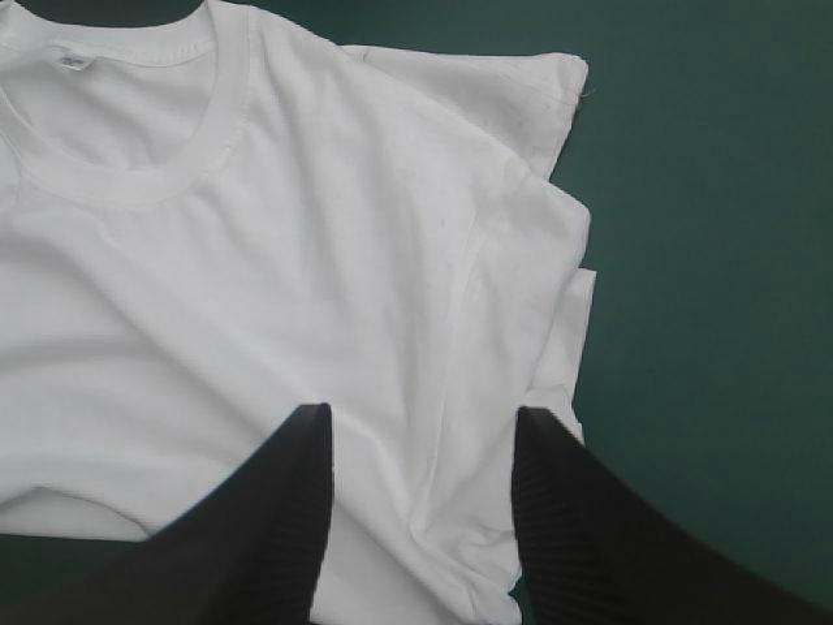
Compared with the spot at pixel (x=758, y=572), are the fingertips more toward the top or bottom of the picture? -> Top.
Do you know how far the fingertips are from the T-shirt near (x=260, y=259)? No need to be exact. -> Approx. 24 cm.
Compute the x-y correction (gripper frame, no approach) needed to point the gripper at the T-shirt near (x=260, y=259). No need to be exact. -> Left by 9 cm, down by 4 cm.
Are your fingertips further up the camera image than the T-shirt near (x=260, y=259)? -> No.
